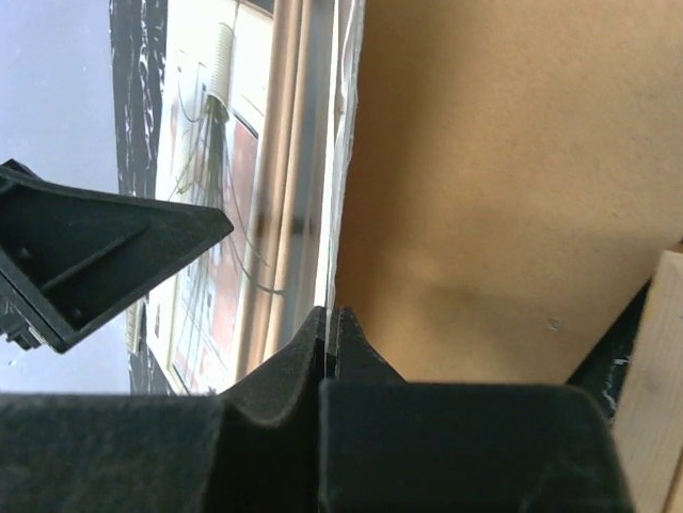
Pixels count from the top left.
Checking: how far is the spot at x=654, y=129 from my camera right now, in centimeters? 11.2 centimeters
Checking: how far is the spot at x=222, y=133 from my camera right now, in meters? 0.295 meters
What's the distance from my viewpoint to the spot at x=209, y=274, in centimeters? 33.8 centimeters
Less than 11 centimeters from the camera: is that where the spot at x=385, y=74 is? No
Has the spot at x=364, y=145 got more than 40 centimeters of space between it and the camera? No
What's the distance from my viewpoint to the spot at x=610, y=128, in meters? 0.120 meters
